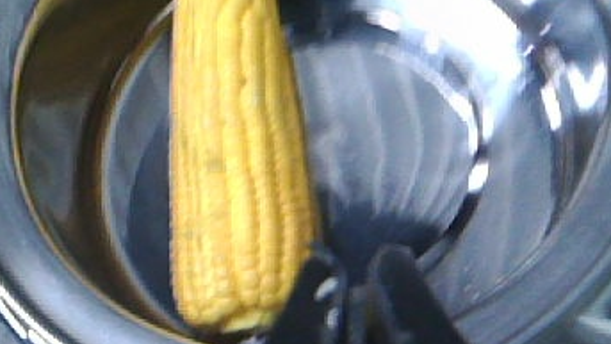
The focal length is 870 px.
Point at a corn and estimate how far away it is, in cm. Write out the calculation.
Position in the image: (244, 220)
Opposite edges: (171, 137), (303, 135)
Apparent size = √((303 - 171)² + (137 - 135)²) = 132 px
Real size ≈ 4.8 cm
Depth = focal length × real size / apparent size = 870 × 4.8 / 132 = 31.6 cm
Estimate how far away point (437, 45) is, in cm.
38.1
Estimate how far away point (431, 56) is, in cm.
38.3
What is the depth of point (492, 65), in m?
0.362
